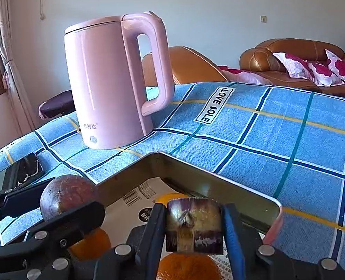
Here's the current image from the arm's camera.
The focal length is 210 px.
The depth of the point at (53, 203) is 11.6cm.
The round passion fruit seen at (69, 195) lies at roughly 12.3cm from the camera.
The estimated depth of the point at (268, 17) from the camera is 215.5cm.
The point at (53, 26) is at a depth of 169.3cm.
